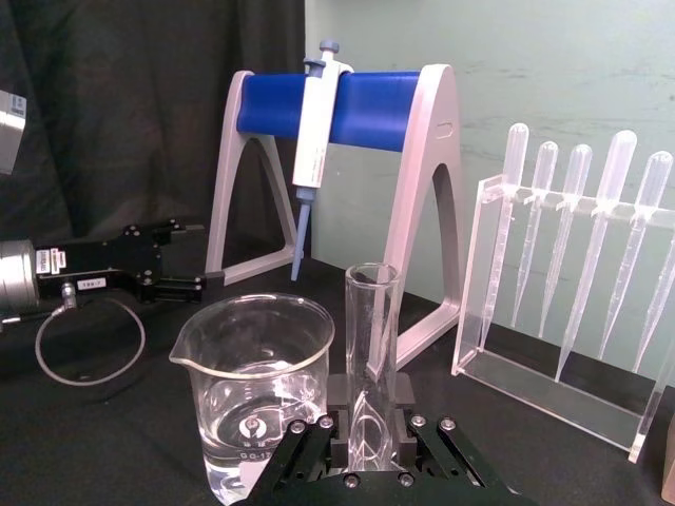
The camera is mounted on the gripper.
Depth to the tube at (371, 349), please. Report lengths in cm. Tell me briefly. Approximately 13.3 cm.
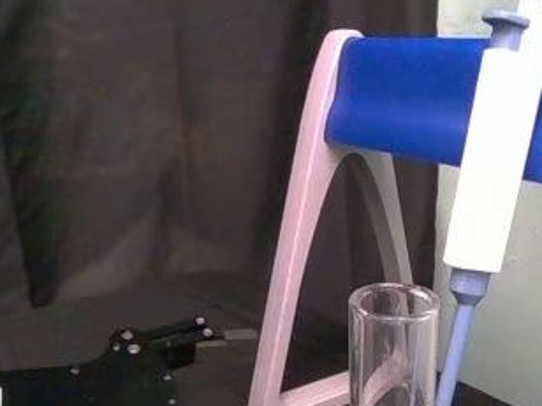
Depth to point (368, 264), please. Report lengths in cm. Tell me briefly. Approximately 88.5 cm.
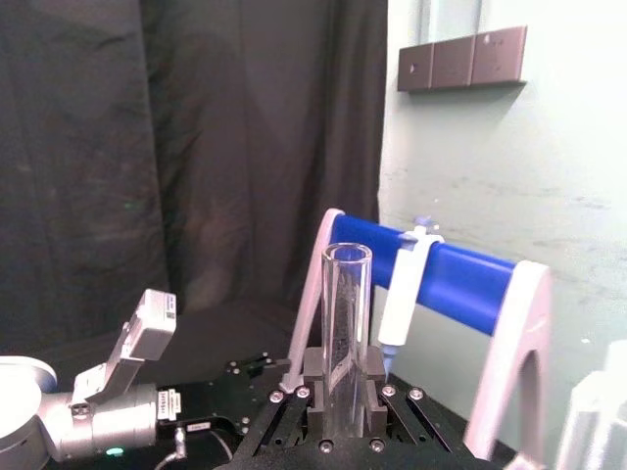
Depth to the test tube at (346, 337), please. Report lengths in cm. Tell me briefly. Approximately 13.3 cm.
